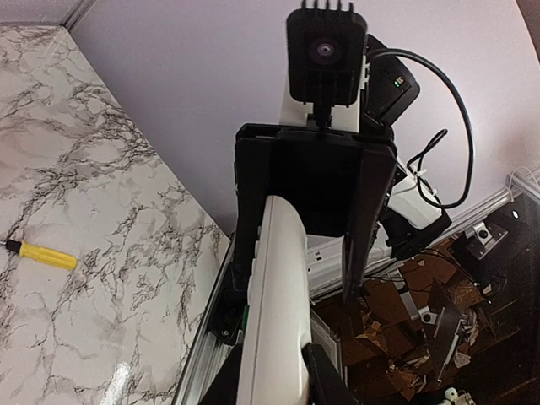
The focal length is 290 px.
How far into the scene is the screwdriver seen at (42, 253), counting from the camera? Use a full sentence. The estimated depth of the screwdriver seen at (42, 253) from the camera is 264mm.
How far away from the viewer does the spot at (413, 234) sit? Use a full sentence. The picture puts the spot at (413, 234) at a depth of 447mm.
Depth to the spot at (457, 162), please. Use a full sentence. In camera coordinates, the spot at (457, 162) has a depth of 595mm.
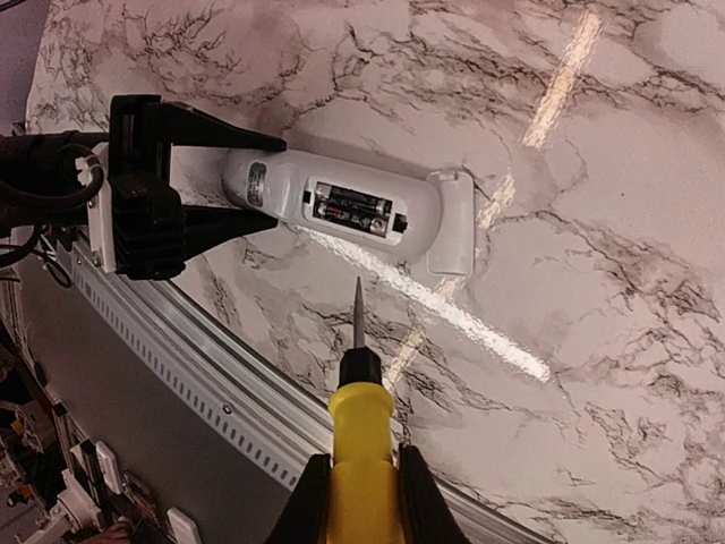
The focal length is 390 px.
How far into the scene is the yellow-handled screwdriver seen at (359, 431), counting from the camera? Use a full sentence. The estimated depth of the yellow-handled screwdriver seen at (359, 431) from the camera is 91mm.
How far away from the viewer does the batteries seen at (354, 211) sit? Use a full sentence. The picture puts the batteries seen at (354, 211) at a depth of 214mm.
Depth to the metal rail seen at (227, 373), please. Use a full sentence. In camera coordinates, the metal rail seen at (227, 373) has a depth of 335mm.
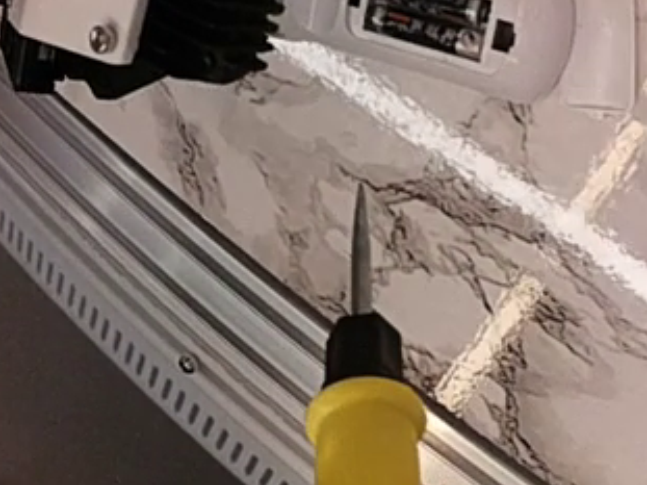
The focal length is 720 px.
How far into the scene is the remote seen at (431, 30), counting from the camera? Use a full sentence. The estimated depth of the remote seen at (431, 30) from the camera is 230mm.
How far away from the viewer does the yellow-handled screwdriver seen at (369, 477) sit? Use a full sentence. The picture puts the yellow-handled screwdriver seen at (369, 477) at a depth of 93mm.
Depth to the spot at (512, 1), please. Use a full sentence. In camera coordinates, the spot at (512, 1) has a depth of 214mm.
